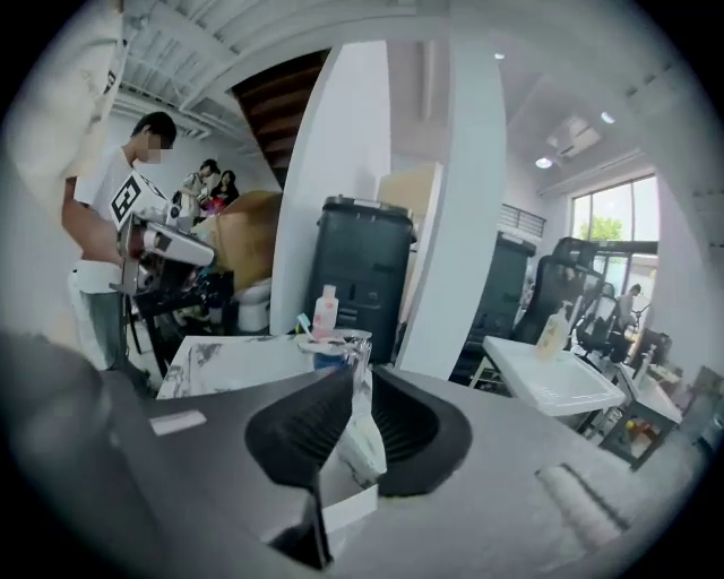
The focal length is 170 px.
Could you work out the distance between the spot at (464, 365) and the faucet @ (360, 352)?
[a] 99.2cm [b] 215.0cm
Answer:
[a]
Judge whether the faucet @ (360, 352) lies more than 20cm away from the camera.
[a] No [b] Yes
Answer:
[b]
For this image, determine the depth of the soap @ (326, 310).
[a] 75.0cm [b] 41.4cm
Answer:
[b]
